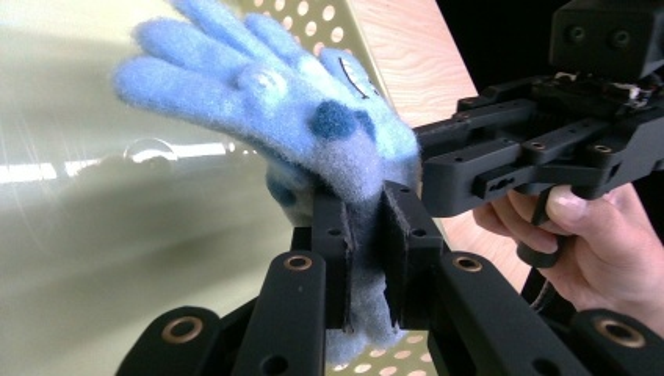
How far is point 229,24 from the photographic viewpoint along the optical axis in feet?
0.308

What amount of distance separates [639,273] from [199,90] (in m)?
0.236

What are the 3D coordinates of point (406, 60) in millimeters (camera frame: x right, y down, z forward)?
(101, -169, 451)

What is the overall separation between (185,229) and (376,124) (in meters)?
0.120

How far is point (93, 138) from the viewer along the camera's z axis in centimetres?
15.7

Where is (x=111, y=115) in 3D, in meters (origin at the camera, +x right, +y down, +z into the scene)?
(-0.107, -0.036, 0.166)

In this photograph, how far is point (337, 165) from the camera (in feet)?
0.303

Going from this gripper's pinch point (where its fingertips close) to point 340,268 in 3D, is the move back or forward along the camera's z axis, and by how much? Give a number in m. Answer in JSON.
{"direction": "back", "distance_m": 0.034}

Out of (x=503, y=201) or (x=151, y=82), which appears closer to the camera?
(x=151, y=82)

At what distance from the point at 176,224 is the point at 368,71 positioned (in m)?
0.135

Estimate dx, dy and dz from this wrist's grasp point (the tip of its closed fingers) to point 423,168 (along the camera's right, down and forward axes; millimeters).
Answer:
(22, -13, 6)

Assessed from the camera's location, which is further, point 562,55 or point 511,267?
point 511,267

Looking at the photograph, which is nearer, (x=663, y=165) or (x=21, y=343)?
(x=21, y=343)

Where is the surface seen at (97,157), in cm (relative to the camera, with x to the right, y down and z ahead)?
(-10.8, -1.4, 15.6)

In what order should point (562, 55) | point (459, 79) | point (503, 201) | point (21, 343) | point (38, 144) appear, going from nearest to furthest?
point (21, 343)
point (38, 144)
point (562, 55)
point (503, 201)
point (459, 79)

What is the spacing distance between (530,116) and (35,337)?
238 mm

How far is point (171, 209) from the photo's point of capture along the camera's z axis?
0.172 metres

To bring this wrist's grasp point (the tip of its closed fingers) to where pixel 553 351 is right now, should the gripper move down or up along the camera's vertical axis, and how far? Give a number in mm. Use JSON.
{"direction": "down", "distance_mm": 16}

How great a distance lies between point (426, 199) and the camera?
13.0cm

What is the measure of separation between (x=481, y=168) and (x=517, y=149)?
2.0 centimetres

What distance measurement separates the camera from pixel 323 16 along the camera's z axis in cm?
20.9

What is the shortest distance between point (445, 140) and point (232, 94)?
10.0 centimetres

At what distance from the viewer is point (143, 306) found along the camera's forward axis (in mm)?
151

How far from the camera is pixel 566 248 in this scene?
216mm

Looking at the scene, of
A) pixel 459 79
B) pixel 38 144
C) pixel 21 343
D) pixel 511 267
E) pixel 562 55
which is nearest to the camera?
pixel 21 343

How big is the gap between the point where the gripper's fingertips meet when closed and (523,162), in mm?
75

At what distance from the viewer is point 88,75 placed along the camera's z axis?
163 mm
